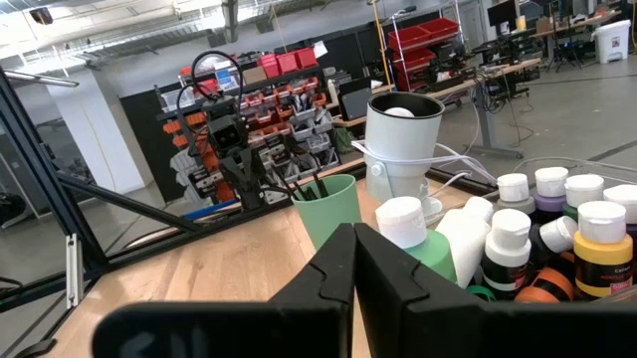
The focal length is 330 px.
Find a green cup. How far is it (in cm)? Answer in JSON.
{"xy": [332, 210], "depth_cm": 38.9}
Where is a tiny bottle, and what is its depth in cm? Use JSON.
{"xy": [508, 248], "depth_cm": 26.7}
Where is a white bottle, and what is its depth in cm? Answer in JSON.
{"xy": [463, 225], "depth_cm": 30.2}
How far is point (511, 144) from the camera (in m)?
3.038
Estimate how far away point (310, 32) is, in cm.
486.0
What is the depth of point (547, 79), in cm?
514.2
